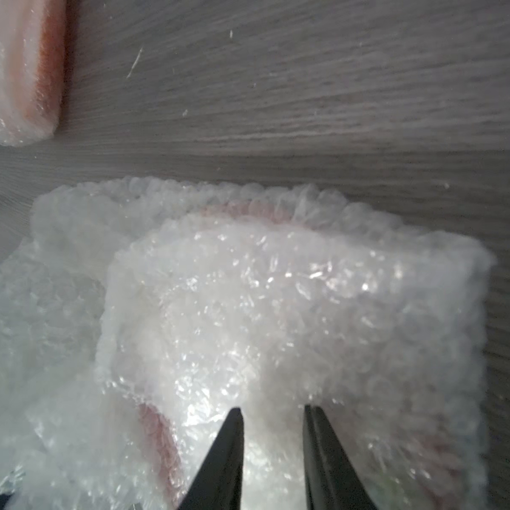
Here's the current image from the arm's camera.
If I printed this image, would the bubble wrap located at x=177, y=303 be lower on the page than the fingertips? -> no
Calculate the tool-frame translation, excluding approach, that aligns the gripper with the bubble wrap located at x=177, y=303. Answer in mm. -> 43 mm to the left, 23 mm up
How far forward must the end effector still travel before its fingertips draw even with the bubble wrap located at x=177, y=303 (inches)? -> 1.1 in
